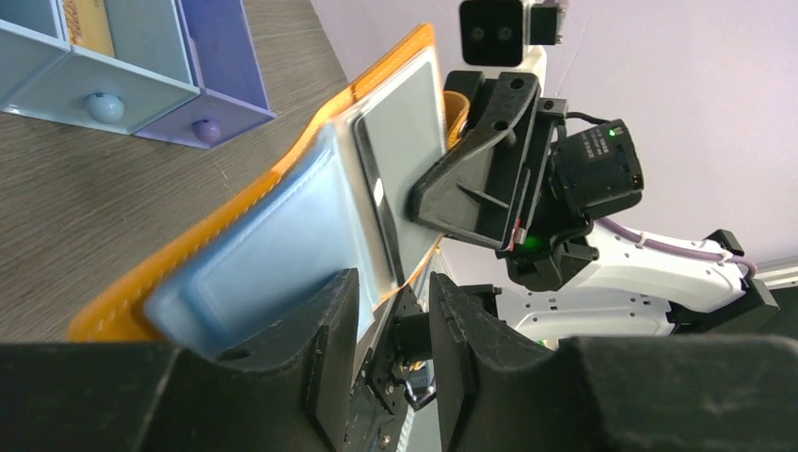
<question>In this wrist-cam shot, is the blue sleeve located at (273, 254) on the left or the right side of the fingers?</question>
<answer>Left.</answer>
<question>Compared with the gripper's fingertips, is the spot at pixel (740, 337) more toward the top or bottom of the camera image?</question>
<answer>Bottom.</answer>
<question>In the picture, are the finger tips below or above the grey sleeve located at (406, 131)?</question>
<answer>Below.</answer>
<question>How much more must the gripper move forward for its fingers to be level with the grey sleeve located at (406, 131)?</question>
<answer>51 millimeters.</answer>
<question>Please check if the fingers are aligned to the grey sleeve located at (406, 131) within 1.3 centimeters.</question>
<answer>No.</answer>
